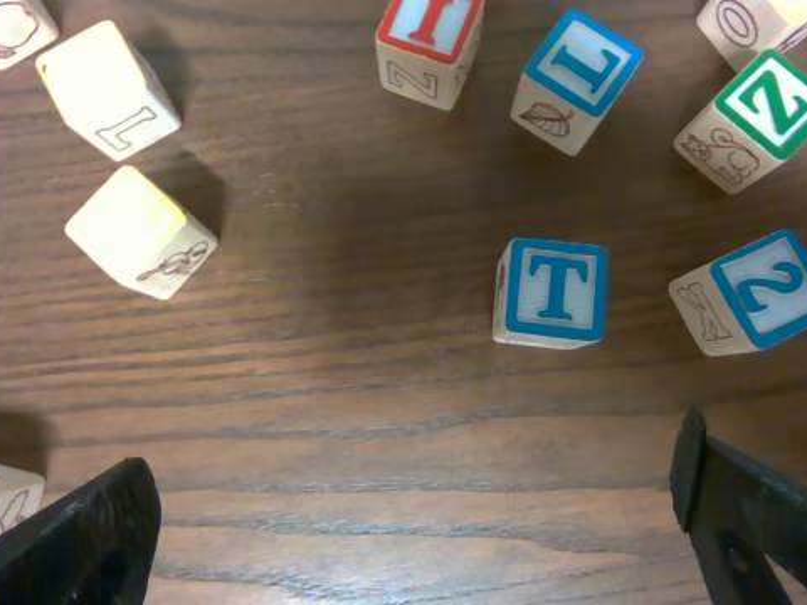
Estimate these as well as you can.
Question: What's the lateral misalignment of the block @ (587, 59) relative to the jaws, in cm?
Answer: Right: 5.9cm

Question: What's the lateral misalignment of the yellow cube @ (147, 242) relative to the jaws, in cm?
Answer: Left: 8.3cm

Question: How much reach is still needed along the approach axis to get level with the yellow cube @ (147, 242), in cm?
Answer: 9.3cm

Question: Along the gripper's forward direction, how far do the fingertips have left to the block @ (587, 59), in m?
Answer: 0.124m

